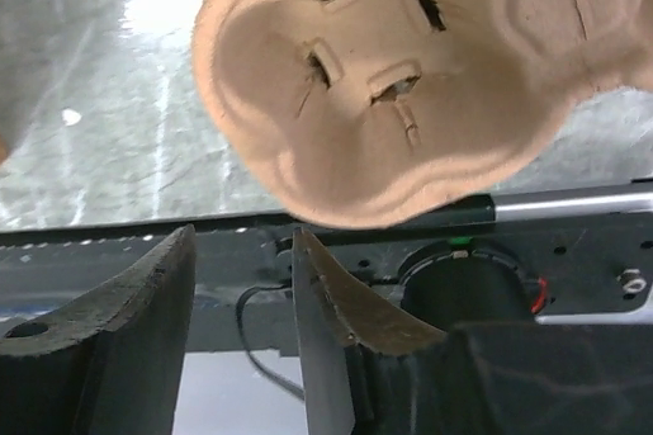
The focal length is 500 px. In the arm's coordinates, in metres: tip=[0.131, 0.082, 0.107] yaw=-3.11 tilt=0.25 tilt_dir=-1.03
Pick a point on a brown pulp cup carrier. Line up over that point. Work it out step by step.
Brown pulp cup carrier: pixel (415, 69)
Going straight down, the gripper lands at: (257, 174)
Offset right in the image ≈ 0.054 m
Offset up in the image ≈ 0.023 m
Image right, in the arm's axes = (cos(yaw), sin(yaw)) = (cos(-3.11), sin(-3.11)) = (-1.000, -0.032)
Image up, in the arm's axes = (-sin(yaw), cos(yaw)) = (0.032, -1.000)
Move = offset right × image right + offset up × image up = 0.054 × (-1.000, -0.032) + 0.023 × (0.032, -1.000) = (-0.053, -0.025) m
Target = tip + move = (0.131, 0.082) + (-0.053, -0.025) = (0.078, 0.057) m
Distance to move = √((-0.053)² + (-0.025)²) = 0.059 m
Lined up already (within 0.02 m)? 0.059 ≥ 0.02, so no
